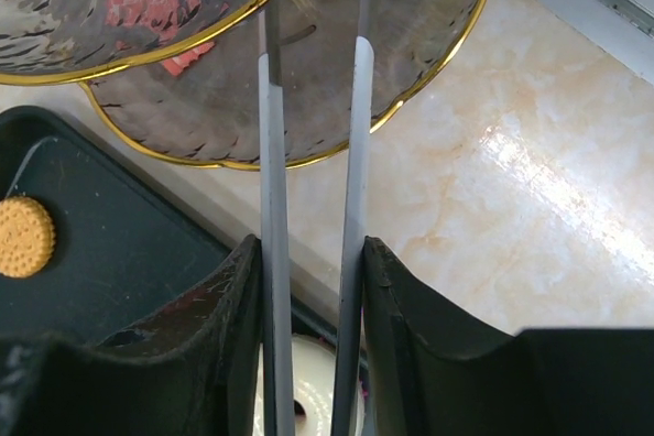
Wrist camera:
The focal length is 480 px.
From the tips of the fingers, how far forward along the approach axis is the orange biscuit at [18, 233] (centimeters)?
7.8 cm
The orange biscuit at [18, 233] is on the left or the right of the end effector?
left
